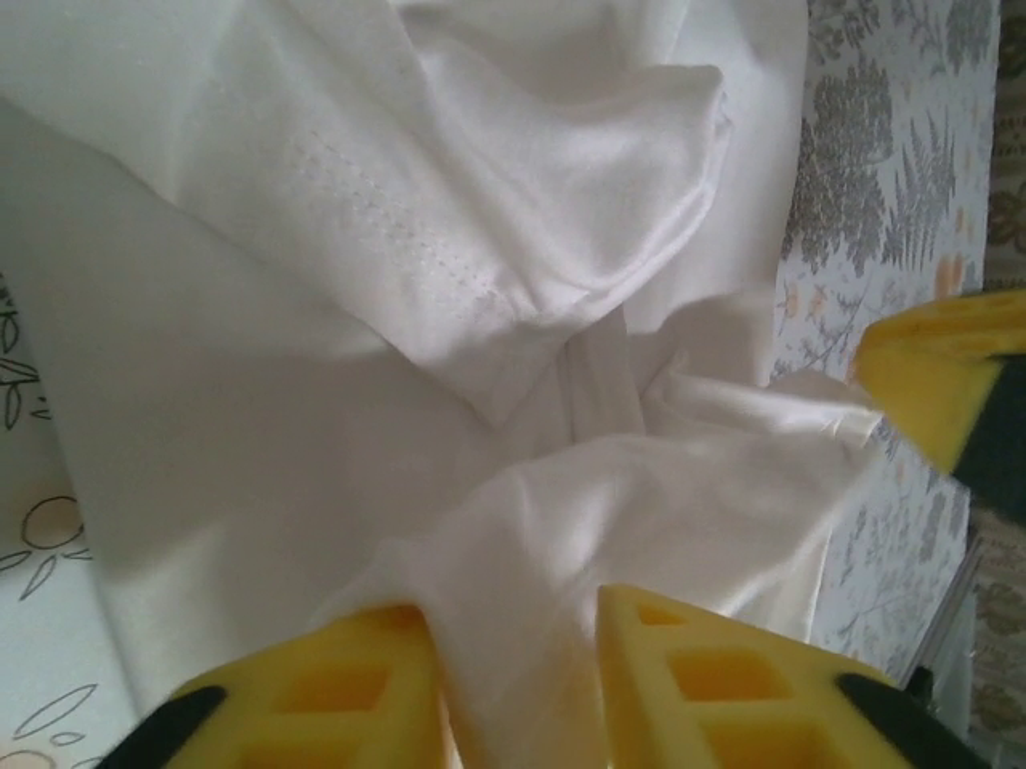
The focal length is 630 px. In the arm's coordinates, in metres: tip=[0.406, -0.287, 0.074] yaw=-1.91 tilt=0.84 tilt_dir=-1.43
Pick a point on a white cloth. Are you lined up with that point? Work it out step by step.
White cloth: at (401, 193)
Where the gripper would land if it went straight down: (347, 530)
Error right in the picture ~ 0.011 m
Error up in the picture ~ 0.071 m
Picture right, in the arm's axes = (cos(yaw), sin(yaw)) = (cos(-1.91), sin(-1.91)) = (-0.333, -0.943)
Picture up, in the arm's axes = (-sin(yaw), cos(yaw)) = (0.943, -0.333)
Move = error right * picture right + error up * picture up = 0.011 * (-0.333, -0.943) + 0.071 * (0.943, -0.333) = (0.063, -0.034) m
New position = tip + move = (0.406, -0.287) + (0.063, -0.034) = (0.469, -0.321) m
Length of the move = sqrt(0.063**2 + (-0.034)**2) = 0.072 m
Lined up (within 0.02 m)? 0.072 >= 0.02, so no
